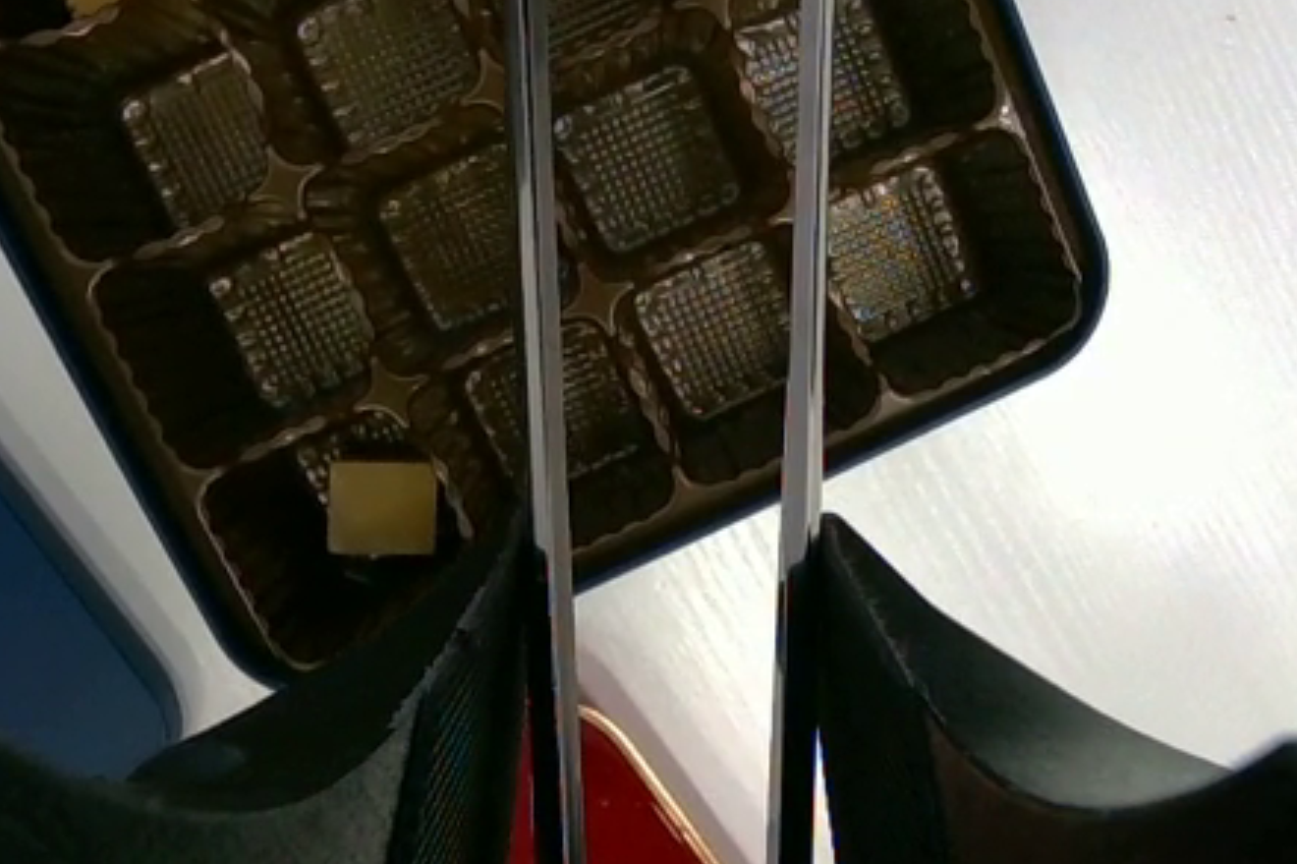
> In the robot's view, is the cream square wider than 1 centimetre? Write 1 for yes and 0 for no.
1
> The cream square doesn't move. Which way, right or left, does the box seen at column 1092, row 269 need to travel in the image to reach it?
Left
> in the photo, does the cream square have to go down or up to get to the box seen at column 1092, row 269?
Up
